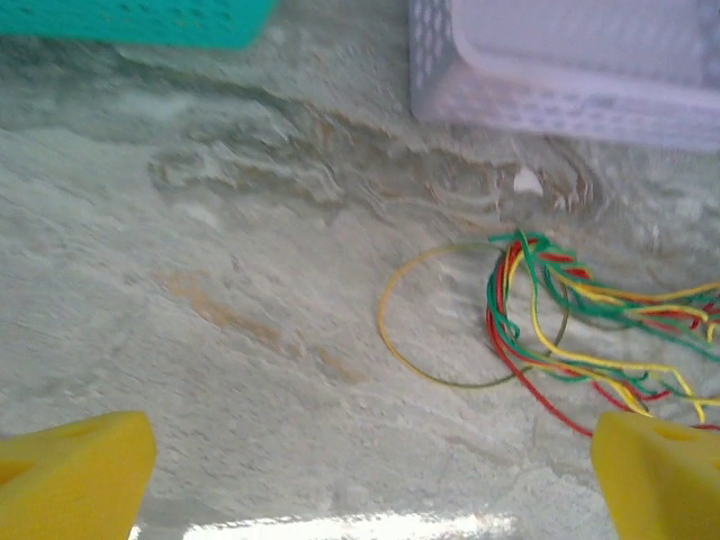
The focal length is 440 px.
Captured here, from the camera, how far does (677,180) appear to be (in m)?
0.317

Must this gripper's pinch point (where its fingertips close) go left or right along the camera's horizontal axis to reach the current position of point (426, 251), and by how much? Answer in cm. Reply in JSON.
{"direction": "right", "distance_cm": 3.5}

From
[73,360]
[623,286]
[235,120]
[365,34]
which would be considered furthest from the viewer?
[623,286]

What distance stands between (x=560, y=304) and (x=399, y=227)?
4.56 inches

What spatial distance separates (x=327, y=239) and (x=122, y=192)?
4.32 inches

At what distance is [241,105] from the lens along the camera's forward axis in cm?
24.7

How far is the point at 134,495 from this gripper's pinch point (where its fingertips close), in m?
0.049

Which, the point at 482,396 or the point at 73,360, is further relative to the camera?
the point at 482,396

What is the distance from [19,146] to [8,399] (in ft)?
0.405

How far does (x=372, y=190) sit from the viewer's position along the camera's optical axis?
26.0 centimetres

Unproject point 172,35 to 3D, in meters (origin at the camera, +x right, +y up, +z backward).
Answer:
(-0.098, 0.119, -0.221)

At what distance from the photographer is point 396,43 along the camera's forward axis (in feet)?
0.902

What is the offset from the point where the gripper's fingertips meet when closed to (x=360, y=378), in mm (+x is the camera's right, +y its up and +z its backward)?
(-4, -25, -152)

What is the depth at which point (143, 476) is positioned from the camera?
0.300 feet

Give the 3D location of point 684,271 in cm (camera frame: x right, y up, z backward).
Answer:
(22.5, -0.1, -30.8)

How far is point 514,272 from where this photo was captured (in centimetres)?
27.5

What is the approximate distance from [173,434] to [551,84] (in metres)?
0.251

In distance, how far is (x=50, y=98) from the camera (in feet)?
0.735

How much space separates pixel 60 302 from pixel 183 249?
6.3cm

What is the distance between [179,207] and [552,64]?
25.9 cm

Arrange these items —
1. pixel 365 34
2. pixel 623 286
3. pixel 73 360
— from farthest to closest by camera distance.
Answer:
1. pixel 623 286
2. pixel 365 34
3. pixel 73 360

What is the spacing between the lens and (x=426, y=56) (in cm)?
24.0

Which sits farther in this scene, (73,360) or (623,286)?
(623,286)

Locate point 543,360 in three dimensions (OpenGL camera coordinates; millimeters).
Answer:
(108, -55, -267)

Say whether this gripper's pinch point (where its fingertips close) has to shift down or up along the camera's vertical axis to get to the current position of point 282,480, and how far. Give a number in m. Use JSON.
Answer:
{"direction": "down", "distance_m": 0.075}

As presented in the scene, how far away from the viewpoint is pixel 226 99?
246 millimetres

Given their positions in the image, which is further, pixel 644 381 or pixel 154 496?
pixel 644 381
